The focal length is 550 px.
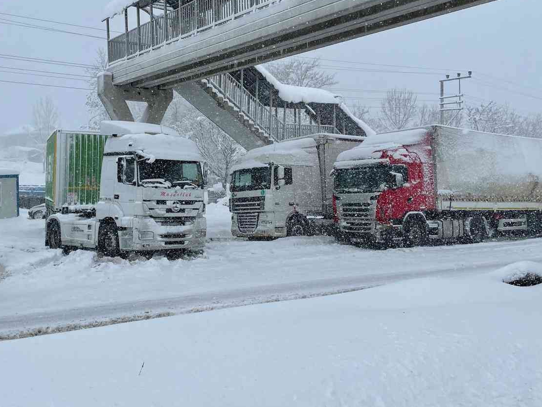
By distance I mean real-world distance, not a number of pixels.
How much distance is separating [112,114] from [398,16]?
1371 cm

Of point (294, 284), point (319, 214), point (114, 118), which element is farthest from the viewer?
point (114, 118)

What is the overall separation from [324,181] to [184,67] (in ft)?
22.7

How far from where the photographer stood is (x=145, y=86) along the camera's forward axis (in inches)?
952

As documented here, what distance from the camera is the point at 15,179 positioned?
95.6 feet

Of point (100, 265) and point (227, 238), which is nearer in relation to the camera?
point (100, 265)

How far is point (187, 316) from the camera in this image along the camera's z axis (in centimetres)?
608

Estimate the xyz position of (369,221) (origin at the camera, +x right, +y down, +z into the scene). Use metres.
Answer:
(2.83, 0.51, 16.26)

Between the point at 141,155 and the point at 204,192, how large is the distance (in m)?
1.87

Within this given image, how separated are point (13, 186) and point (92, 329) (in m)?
26.5

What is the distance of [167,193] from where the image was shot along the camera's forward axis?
42.2 ft

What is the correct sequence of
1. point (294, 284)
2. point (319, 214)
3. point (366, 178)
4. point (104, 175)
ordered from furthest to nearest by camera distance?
point (319, 214), point (366, 178), point (104, 175), point (294, 284)

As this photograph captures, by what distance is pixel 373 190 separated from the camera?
1622 cm

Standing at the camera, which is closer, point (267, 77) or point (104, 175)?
point (104, 175)

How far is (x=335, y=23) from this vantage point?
16083mm

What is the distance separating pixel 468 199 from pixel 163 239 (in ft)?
32.8

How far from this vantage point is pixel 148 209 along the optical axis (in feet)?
41.6

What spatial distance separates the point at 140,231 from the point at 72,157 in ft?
13.3

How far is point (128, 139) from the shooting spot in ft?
43.2

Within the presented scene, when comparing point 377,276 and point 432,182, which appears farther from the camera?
point 432,182

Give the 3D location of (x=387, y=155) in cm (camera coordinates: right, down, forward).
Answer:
(337, -142, 1614)

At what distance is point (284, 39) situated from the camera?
17653mm

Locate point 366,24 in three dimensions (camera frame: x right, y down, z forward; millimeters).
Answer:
(2838, -5326, 16277)
